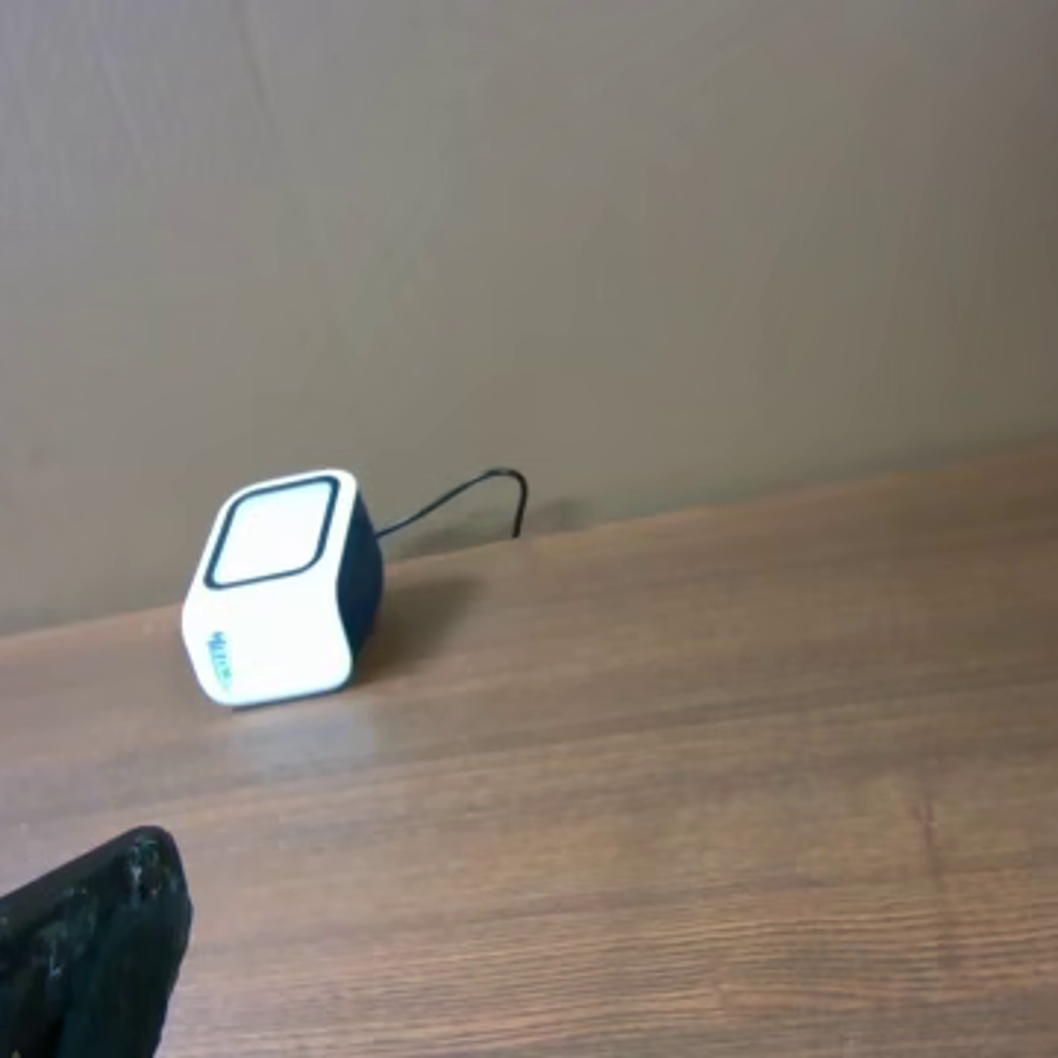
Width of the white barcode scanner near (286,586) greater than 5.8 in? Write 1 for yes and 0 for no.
0
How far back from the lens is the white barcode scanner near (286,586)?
The depth is 506 mm.
